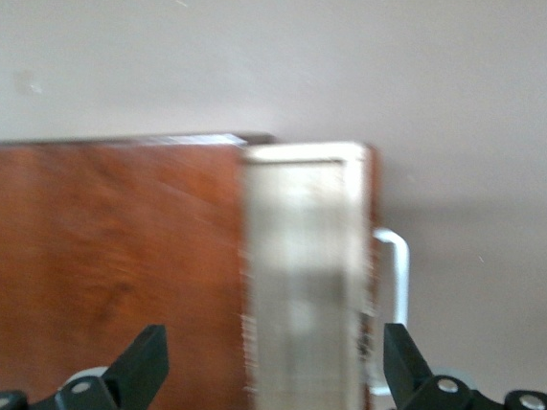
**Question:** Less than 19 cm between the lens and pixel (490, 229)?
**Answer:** no

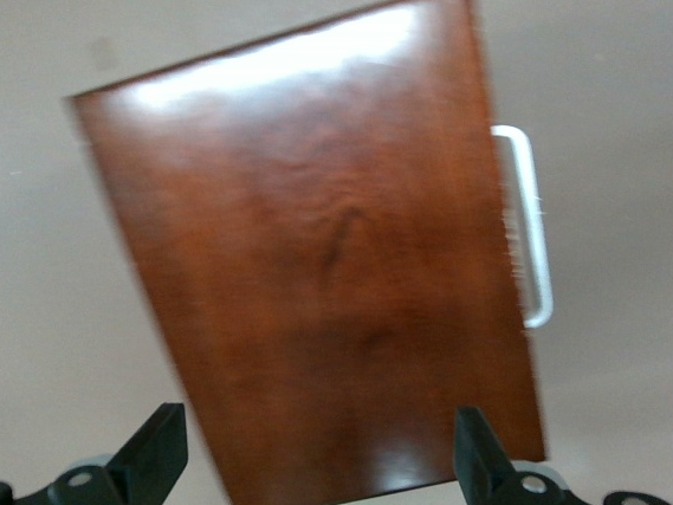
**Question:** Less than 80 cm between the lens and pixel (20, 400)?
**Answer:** yes

